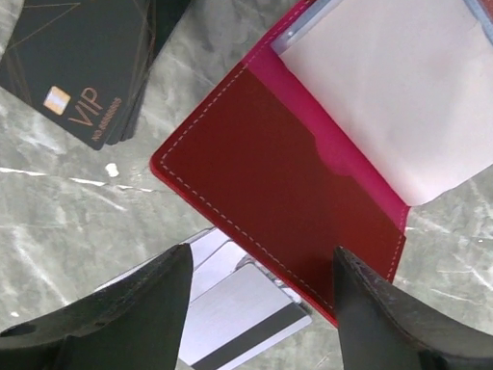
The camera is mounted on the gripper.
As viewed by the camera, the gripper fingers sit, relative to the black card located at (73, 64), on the right.
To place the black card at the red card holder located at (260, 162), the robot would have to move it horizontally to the right in the image.
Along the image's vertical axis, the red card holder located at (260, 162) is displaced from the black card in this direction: down.
